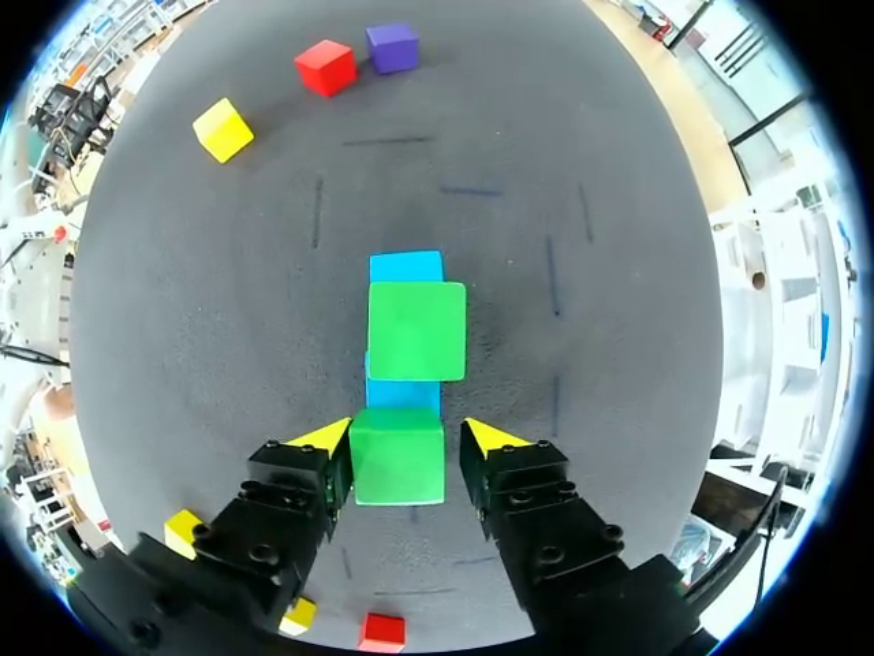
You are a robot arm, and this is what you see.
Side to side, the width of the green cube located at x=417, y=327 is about 2.9 centimetres.
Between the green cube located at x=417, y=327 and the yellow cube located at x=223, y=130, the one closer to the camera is the green cube.
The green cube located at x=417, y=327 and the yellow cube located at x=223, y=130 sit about 17.7 centimetres from each other.
